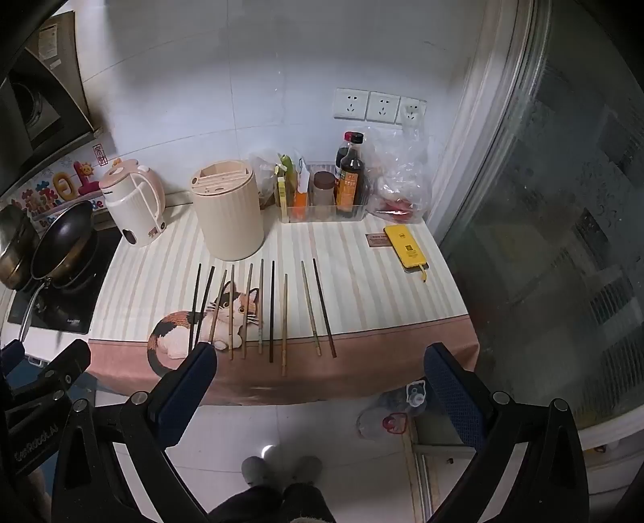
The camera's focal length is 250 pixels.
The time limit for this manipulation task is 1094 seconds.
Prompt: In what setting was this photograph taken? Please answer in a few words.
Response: A domestic kitchen

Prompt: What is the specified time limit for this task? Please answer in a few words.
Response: 1094 seconds

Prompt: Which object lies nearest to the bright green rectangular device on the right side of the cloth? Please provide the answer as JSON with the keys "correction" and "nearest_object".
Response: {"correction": "The rectangular device is yellow, not bright green.", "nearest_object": "a small brownish rectangular label"}

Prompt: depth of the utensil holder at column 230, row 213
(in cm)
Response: 46.7 centimeters.

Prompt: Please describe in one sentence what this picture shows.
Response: The picture shows a kitchen counter, viewed from above between two dark gripper arms, with several chopsticks laid out on a striped cloth alongside a kettle, a pale ribbed container, a rack of bottles and a pan on a stove.

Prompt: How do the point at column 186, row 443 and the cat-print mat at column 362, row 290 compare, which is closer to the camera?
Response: Looks like the cat-print mat at column 362, row 290.

